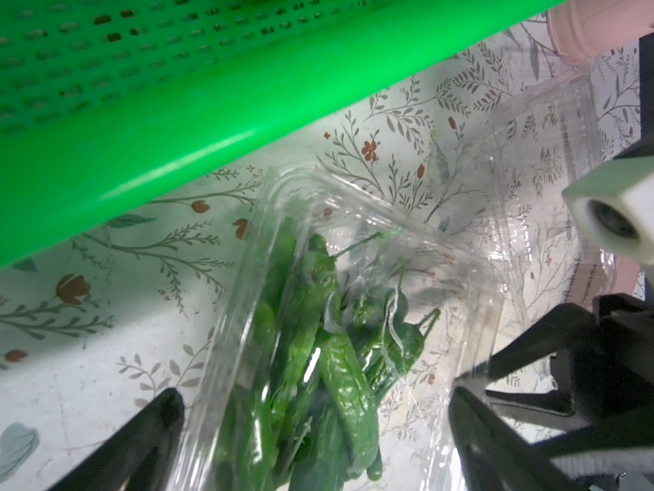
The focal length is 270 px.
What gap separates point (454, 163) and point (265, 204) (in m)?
0.16

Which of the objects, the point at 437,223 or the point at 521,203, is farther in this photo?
the point at 521,203

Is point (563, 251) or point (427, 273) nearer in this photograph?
point (427, 273)

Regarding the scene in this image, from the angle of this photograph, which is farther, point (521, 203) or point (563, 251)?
point (563, 251)

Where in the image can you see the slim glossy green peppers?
[329,340]

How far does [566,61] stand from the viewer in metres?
0.30

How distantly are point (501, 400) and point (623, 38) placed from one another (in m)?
0.33

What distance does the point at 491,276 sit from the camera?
0.835 feet

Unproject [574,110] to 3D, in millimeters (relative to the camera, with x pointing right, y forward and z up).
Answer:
(268, 314, 138)

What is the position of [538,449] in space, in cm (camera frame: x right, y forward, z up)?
(8.9, 12.1, -8.0)

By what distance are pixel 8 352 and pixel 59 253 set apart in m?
0.04

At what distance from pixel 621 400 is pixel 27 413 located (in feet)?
0.93

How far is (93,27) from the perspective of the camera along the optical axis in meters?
0.11

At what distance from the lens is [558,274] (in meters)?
0.31

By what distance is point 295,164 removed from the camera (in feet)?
0.52

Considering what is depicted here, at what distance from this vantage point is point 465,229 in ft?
0.77

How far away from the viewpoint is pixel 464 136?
0.23m

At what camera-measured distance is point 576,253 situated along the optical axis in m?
0.33
